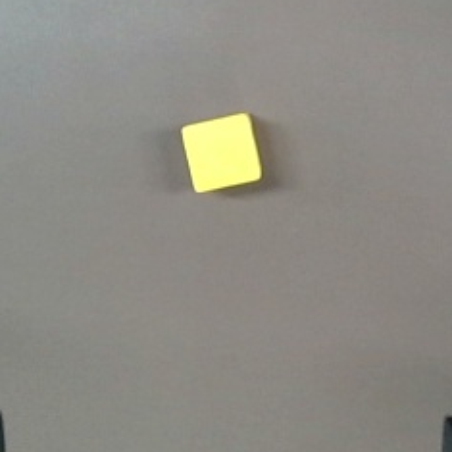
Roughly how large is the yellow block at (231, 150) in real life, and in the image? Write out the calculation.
Real span ~ 5.2 cm
Edge pixels: (187, 160), (256, 145)
Span in pixels = sqrt((256 - 187)**2 + (160 - 145)**2) = 71 px
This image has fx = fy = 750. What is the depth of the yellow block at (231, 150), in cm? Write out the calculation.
Distance from the camera = focal length * real span / span in pixels = 750 * 5.2 / 71 = 54.9 cm
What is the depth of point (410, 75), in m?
0.58
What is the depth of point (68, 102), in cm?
59.1
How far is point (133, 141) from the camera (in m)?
0.59
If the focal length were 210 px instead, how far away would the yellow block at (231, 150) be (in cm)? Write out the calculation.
Distance from the camera = focal length * real span / span in pixels = 210 * 5.2 / 71 = 15.4 cm
